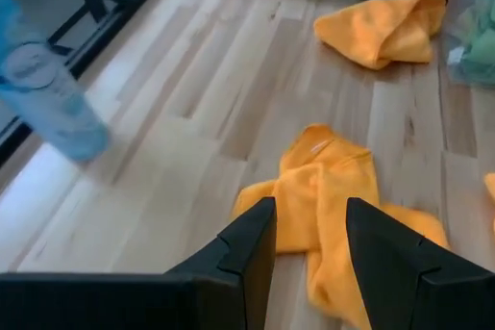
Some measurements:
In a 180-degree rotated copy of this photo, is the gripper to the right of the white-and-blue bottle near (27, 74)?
no
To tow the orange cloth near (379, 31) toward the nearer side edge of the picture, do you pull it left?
no
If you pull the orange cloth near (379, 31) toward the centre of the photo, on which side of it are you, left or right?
left
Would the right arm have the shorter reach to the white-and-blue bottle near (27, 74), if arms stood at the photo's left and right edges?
no
